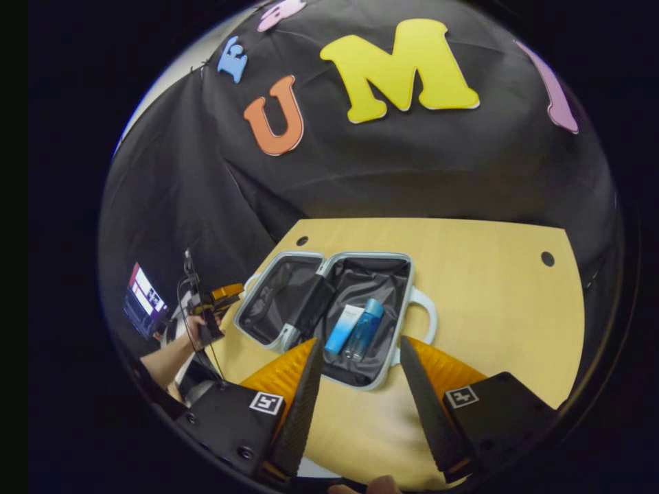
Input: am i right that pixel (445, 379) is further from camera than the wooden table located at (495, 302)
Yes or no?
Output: No
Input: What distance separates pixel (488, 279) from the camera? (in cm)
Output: About 45.4 centimetres.
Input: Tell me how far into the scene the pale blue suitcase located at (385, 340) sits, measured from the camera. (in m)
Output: Somewhere near 0.417 metres.
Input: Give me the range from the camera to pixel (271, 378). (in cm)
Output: It's 9.5 centimetres away.
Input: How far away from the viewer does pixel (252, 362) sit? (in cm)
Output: Somewhere near 51.8 centimetres.
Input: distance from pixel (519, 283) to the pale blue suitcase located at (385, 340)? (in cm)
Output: About 36.9 centimetres apart.
